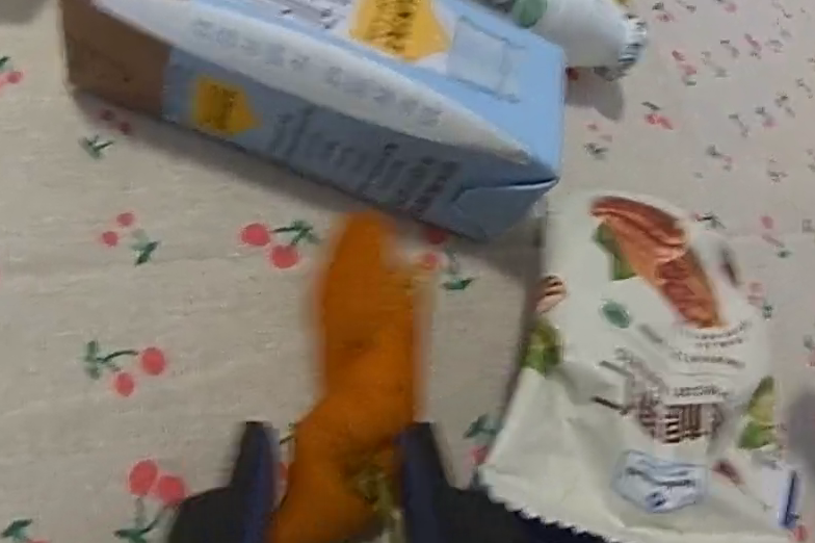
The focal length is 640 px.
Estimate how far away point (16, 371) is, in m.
0.121
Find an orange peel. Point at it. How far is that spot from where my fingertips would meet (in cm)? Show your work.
Where the fingertips would meet: pixel (336, 452), depth: about 13.1 cm
Orange peel: pixel (363, 380), depth: about 12.7 cm
Forward = object depth - fingertip depth = 12.7 - 13.1 = -0.4 cm
Right of the fingertips: about 0.5 cm
Down from the fingertips: about -1.6 cm
Straight-line distance = sqrt(forward^2 + right^2 + down^2) = sqrt((-0.4)^2 + 0.5^2 + (-1.6)^2) = 1.7 cm
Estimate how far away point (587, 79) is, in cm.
20.8
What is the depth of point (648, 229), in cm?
14.7
